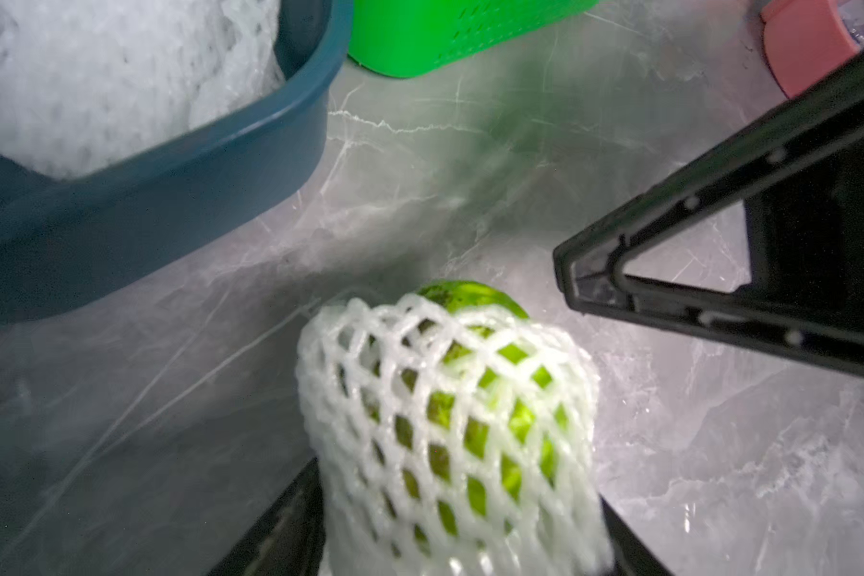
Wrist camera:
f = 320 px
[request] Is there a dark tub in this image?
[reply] Yes
